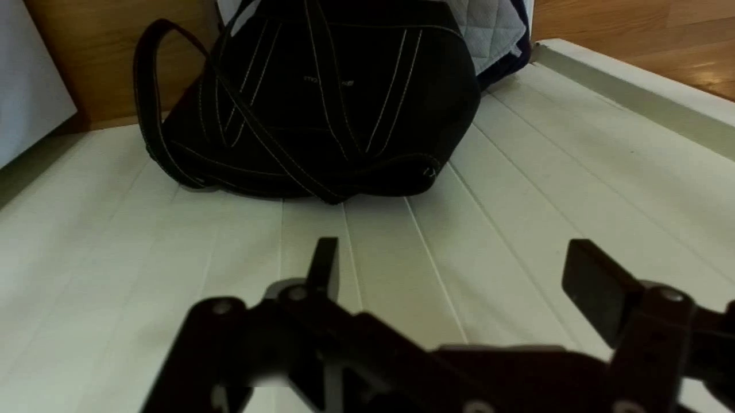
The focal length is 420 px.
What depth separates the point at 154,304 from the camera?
0.44 metres

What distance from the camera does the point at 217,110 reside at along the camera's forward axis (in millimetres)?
599

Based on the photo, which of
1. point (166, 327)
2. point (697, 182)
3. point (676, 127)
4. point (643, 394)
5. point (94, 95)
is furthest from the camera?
point (94, 95)

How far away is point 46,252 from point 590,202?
709mm

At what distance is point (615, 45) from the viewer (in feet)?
3.32

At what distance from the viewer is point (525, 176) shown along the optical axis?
560mm

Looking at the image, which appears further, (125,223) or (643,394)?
(125,223)

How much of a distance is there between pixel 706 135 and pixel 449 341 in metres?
0.50

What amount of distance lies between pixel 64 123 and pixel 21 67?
192 mm

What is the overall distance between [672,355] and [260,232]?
47.8 cm

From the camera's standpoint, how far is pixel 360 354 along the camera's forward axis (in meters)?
0.09

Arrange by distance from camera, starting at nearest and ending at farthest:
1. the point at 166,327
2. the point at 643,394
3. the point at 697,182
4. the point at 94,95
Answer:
the point at 643,394, the point at 166,327, the point at 697,182, the point at 94,95

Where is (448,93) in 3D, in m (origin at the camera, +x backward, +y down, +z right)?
(-0.547, -0.149, 0.103)

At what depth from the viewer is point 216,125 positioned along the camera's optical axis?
1.986ft

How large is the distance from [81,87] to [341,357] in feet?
3.73

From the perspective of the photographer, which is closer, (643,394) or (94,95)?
(643,394)

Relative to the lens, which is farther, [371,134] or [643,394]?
[371,134]

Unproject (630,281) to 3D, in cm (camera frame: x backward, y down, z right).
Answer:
(-12.6, 2.2, 7.8)

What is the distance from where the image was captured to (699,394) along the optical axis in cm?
29.6

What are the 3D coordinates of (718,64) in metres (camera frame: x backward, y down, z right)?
(-1.060, -0.362, 0.876)

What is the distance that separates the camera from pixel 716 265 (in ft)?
1.31

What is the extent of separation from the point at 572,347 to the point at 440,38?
1.420 ft

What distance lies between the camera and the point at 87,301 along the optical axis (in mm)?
476
